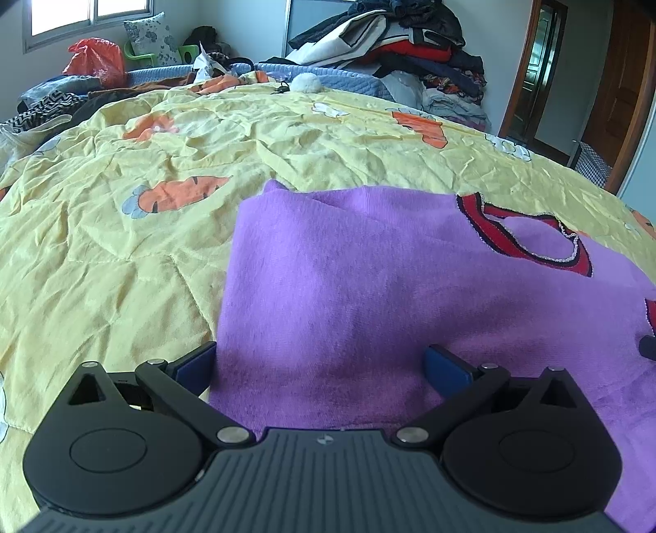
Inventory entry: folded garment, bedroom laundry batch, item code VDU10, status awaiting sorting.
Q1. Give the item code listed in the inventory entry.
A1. The item code is VDU10.

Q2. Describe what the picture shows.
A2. A black two-fingered gripper is positioned at a purple garment with red trim lying on a yellow patterned bedspread, with a pile of clothes, a window and a doorway in the background.

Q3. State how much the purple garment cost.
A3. Can't tell from the photo.

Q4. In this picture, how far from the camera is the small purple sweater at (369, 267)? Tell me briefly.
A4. It's about 16.6 cm away.

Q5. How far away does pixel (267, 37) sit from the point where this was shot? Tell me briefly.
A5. It's about 190.0 cm away.

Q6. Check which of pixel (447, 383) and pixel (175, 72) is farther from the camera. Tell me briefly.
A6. I'd go with pixel (175, 72).

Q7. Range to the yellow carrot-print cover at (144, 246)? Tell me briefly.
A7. Roughly 18.4 cm from the viewpoint.

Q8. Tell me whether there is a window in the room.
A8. Yes, there is.

